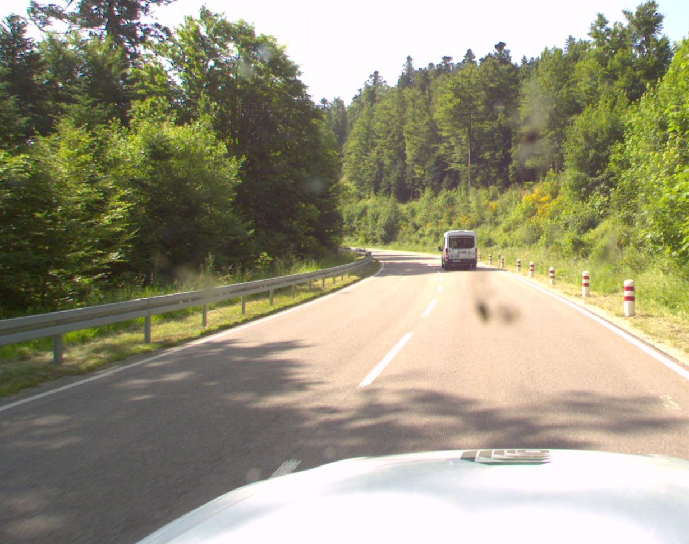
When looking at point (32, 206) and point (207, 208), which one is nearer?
point (32, 206)

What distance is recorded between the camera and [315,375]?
7.06 meters

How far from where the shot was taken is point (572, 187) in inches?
1446

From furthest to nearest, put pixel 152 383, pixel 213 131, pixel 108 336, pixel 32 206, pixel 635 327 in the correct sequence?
pixel 213 131
pixel 32 206
pixel 108 336
pixel 635 327
pixel 152 383

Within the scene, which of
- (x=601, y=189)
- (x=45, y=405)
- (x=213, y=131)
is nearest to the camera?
(x=45, y=405)

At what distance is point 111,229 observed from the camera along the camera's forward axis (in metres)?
20.7

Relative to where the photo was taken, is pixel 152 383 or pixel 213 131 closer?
pixel 152 383

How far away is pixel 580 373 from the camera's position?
601 cm

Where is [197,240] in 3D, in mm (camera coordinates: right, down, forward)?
(-5173, -1242, 23233)

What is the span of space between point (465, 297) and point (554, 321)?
5.92m

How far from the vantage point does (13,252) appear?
646 inches

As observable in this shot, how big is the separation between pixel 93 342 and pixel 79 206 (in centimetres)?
629

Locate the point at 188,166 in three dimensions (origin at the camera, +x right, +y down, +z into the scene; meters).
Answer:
(-6.23, -4.54, 26.08)

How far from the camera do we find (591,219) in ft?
102

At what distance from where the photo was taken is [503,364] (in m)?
6.80

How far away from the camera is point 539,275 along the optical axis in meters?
25.9

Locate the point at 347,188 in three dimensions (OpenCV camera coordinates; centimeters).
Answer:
(89, -948, 6468)

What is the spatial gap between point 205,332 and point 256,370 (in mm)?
4390

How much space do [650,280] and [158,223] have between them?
17095mm

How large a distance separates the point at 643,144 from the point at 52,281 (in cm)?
2578

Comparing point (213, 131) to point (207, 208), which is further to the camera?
point (213, 131)

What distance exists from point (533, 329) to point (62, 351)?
8006 mm

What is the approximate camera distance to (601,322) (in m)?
9.64
